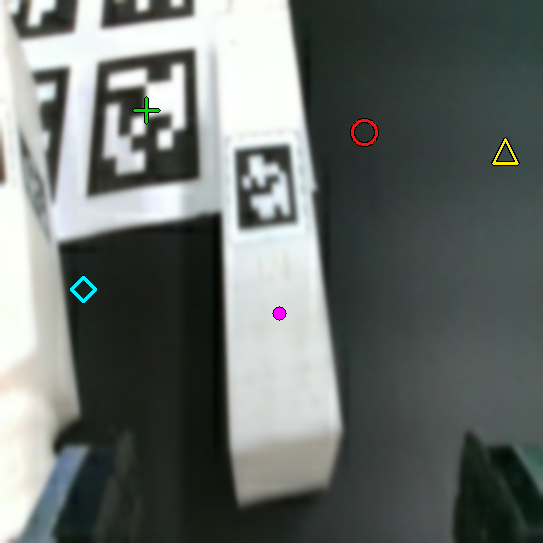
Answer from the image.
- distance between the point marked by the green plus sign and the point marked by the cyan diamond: 6 centimetres
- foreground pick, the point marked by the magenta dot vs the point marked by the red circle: the point marked by the magenta dot
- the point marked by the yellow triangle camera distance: 18 centimetres
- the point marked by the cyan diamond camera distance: 15 centimetres
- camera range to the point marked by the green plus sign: 18 centimetres
